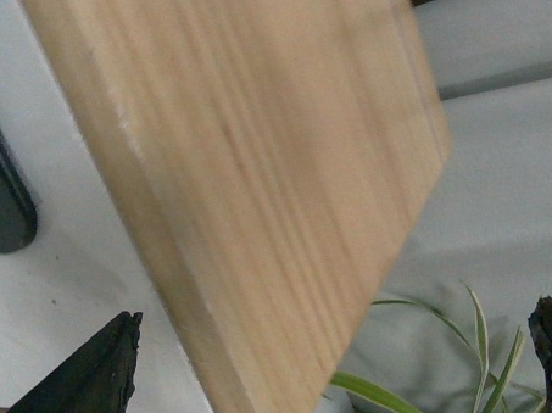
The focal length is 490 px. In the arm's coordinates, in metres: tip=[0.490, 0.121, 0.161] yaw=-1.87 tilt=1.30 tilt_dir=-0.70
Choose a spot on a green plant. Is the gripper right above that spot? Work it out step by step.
Green plant: pixel (500, 389)
Where the gripper would land: (253, 328)
Gap right in the image ≈ 0.372 m
Gap up in the image ≈ 0.055 m, ignoring height (the point only appears below the landing spot because of the viewpoint)
Image right, in the arm's axes = (cos(yaw), sin(yaw)) = (cos(-1.87), sin(-1.87)) = (-0.295, -0.956)
Image up, in the arm's axes = (-sin(yaw), cos(yaw)) = (0.956, -0.295)
Move = gap right × image right + gap up × image up = 0.372 × (-0.295, -0.956) + 0.055 × (0.956, -0.295) = (-0.057, -0.372) m
Goal = tip + move = (0.490, 0.121) + (-0.057, -0.372) = (0.433, -0.251) m
Distance to move = √((-0.057)² + (-0.372)²) = 0.376 m
Lined up (within 0.02 m)? 0.376 ≥ 0.02, so no
